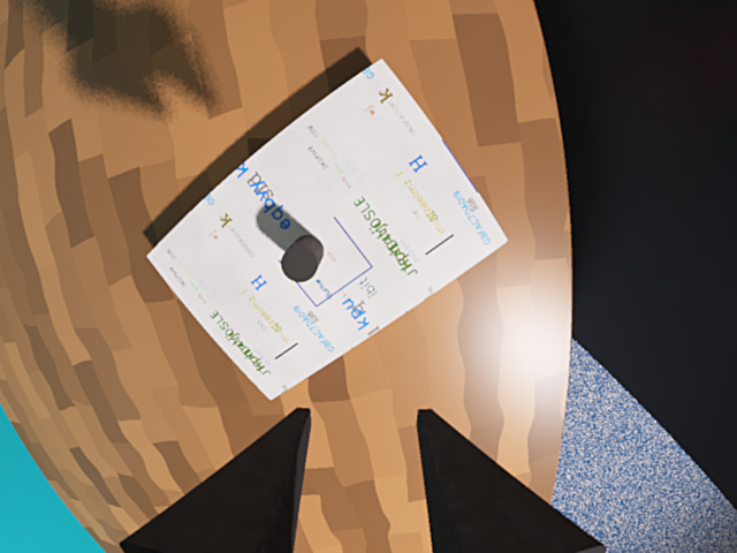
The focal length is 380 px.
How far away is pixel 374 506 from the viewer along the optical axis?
0.349 metres

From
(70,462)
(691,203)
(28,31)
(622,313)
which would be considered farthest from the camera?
(622,313)

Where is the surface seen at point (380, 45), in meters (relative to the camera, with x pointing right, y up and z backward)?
(0.008, 0.160, -0.228)

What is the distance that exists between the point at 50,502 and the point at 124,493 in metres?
0.184

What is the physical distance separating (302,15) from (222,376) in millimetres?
293

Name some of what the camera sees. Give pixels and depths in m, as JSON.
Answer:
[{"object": "book", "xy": [362, 219], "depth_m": 0.240}, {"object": "cylinder", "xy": [302, 258], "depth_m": 0.212}]

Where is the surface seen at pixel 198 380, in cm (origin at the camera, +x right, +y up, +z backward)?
(-15.1, -9.2, -30.3)

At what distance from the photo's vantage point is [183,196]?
0.257 meters

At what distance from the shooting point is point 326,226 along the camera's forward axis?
242 mm

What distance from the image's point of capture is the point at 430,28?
0.734 feet

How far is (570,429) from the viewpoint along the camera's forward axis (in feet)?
3.573

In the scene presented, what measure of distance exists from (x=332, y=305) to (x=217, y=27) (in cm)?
22.5

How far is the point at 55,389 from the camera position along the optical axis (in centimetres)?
31.3

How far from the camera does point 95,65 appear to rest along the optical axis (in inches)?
8.74

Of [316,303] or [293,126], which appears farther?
[316,303]

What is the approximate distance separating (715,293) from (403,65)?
52.5 cm

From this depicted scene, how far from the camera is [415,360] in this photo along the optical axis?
296mm

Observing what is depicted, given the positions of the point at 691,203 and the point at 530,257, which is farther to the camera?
the point at 691,203
